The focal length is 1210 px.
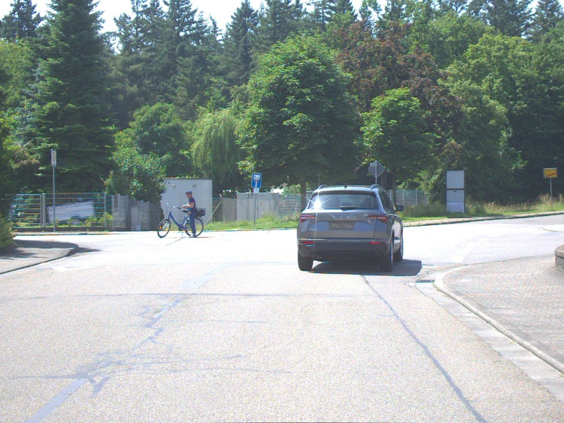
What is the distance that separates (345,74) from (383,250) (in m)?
40.7

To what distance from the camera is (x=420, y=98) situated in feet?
213

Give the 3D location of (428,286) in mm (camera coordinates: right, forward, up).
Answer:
(2399, 19803, -1223)

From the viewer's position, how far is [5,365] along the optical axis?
10.8 meters

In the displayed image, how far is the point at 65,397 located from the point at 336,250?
12883 millimetres

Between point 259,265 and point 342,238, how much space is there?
8.58 feet

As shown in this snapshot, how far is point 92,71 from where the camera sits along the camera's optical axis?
5693cm

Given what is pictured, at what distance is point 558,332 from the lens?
42.0 feet

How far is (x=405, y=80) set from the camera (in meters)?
72.1

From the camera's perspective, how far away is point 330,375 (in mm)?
10068

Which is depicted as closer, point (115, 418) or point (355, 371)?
point (115, 418)

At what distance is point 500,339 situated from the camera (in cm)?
1261

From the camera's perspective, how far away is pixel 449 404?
869 centimetres

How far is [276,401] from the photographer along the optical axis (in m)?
8.70

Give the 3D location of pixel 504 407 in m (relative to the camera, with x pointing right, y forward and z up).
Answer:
(1.59, 8.63, -1.39)

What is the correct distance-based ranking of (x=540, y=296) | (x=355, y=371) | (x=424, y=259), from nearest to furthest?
(x=355, y=371) → (x=540, y=296) → (x=424, y=259)

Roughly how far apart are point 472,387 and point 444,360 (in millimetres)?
1463

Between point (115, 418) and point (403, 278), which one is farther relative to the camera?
point (403, 278)

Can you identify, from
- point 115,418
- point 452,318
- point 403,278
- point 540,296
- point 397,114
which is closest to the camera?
point 115,418

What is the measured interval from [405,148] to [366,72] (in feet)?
26.0

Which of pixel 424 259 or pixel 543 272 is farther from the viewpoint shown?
pixel 424 259

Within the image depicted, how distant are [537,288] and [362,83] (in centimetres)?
5286

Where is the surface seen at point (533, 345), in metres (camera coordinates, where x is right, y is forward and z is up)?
(2.46, 11.78, -1.30)
